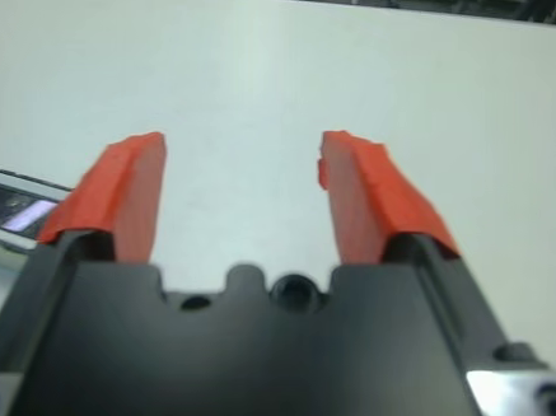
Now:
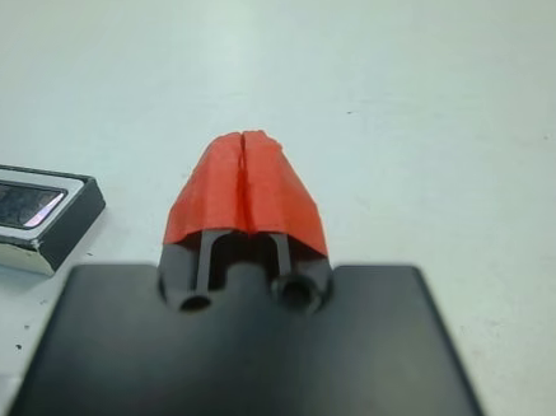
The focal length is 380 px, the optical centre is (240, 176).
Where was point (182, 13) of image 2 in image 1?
[211, 33]
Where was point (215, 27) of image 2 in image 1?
[241, 52]
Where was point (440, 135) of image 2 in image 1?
[438, 197]
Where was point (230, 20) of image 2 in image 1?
[256, 47]
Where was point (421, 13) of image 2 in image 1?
[441, 64]
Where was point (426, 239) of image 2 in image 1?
hidden
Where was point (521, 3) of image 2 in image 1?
[541, 65]
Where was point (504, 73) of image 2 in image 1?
[511, 139]
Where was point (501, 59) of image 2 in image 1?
[511, 124]
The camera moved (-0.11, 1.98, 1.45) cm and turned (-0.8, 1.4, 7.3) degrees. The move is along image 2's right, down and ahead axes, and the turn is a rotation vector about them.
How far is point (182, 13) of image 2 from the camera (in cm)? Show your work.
Match in image 1: (211, 33)
Lens distortion: small
Corrected for the turn = (211, 33) rotated by (0.8, -1.4, -7.3) degrees = (183, 32)
Parallax in y = 32 − 13 = 19 px
Pixels from centre = 32 − 176 = -144 px
Depth = (focal length × move down − pixels from centre × move ahead) ÷ parallax = (380 × 1.98 − (-144) × 1.45) ÷ 19 = (752.4 − (-208.8)) ÷ 19 = 961.2 ÷ 19 = 50.6 cm
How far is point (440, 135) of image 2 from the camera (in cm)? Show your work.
Match in image 1: (438, 197)
Lens distortion: small
Corrected for the turn = (438, 197) rotated by (0.8, -1.4, -7.3) degrees = (427, 167)
Parallax in y = 167 − 135 = 32 px
Pixels from centre = 167 − 176 = -9 px
Depth = (focal length × move down − pixels from centre × move ahead) ÷ parallax = (380 × 1.98 − (-9) × 1.45) ÷ 32 = (752.4 − (-13.05)) ÷ 32 = 765.45 ÷ 32 = 23.9 cm
